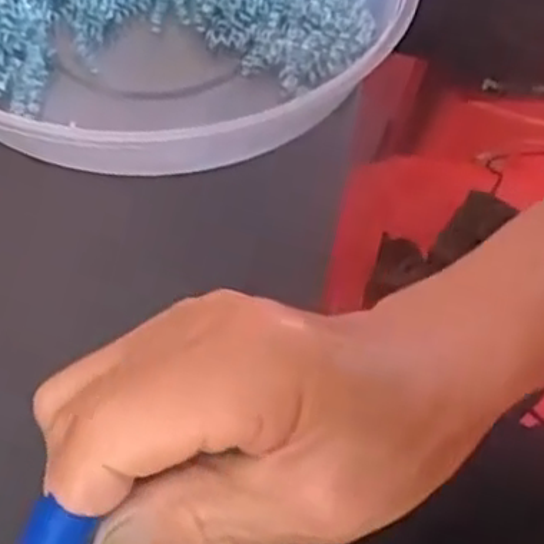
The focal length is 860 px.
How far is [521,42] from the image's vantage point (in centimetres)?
79.1

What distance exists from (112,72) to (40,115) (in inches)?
1.61

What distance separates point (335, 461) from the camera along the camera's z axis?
0.643ft

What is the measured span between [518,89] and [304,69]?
52.7 cm

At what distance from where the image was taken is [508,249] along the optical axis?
280 mm

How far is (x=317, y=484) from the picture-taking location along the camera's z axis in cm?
19.7

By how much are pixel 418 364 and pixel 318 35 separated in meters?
0.216

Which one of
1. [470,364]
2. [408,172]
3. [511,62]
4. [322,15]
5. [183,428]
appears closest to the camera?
[183,428]

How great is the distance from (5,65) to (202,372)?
0.785 ft

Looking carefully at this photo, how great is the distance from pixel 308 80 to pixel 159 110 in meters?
0.067

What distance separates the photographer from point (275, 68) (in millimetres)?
388

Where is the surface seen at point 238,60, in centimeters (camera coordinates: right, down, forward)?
(-1.6, -9.6, 39.3)

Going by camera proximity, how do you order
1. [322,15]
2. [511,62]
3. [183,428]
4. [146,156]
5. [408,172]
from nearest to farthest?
1. [183,428]
2. [146,156]
3. [322,15]
4. [408,172]
5. [511,62]

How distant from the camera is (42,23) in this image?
0.390 metres

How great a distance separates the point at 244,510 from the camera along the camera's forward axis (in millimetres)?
201

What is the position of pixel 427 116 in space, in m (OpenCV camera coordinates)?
(0.160, -0.160, 0.906)

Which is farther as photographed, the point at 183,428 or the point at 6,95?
the point at 6,95

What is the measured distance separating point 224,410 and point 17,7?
0.273m

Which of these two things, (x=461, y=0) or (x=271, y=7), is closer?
(x=271, y=7)

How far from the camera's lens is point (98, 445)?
0.190 m

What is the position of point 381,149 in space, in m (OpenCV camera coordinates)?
(0.118, -0.132, 0.947)

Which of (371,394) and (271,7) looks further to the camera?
(271,7)

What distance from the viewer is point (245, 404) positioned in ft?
0.617
